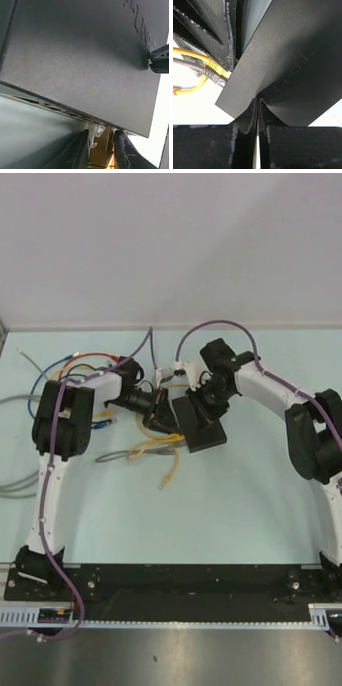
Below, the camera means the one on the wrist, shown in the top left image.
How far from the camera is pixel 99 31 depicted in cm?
9.6

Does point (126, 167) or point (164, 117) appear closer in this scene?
point (126, 167)

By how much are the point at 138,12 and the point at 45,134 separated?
0.070 metres

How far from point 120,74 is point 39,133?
4.2cm

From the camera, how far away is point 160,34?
183 mm

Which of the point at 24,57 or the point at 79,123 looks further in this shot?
the point at 79,123

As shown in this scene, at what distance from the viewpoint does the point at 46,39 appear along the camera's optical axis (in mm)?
69

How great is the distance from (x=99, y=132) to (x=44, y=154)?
0.131 ft

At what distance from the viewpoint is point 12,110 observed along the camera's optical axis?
0.326 ft

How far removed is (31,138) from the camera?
111 millimetres

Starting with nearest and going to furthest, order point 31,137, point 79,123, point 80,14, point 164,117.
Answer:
1. point 80,14
2. point 31,137
3. point 79,123
4. point 164,117

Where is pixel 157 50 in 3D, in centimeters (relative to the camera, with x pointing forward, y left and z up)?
(16.0, -4.1, 1.9)

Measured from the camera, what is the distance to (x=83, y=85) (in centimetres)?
9.1

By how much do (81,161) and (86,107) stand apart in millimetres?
24

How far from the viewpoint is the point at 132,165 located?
0.304 feet

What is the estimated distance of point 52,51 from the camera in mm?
72

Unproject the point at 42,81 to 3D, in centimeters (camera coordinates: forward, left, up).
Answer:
(6.9, 1.0, 0.1)

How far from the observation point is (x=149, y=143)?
340mm

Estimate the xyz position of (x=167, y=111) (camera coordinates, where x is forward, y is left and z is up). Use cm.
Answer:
(44.4, -13.1, -4.3)

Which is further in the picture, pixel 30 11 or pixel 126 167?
pixel 126 167

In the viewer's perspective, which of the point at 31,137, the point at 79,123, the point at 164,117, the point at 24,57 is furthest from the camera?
the point at 164,117
